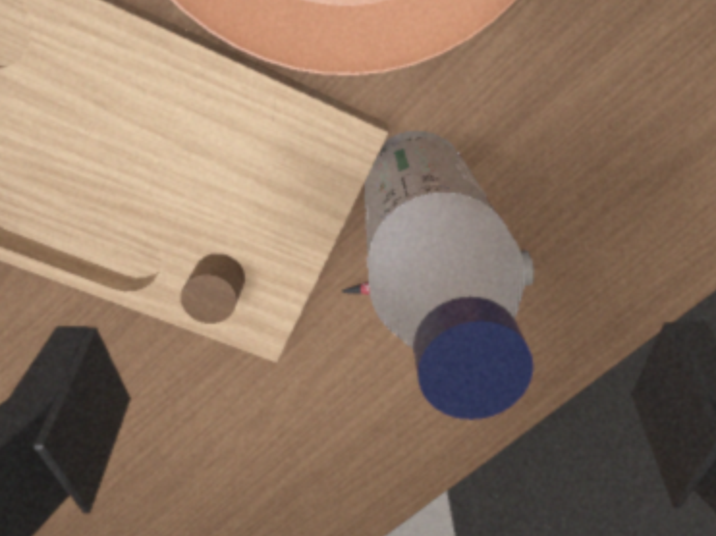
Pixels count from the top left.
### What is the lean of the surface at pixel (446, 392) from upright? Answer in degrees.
Approx. 90°

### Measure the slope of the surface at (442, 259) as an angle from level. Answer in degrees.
Approx. 68°

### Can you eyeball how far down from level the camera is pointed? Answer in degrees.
Approx. 65°

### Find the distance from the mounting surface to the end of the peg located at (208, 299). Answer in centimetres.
Approx. 2.4 cm

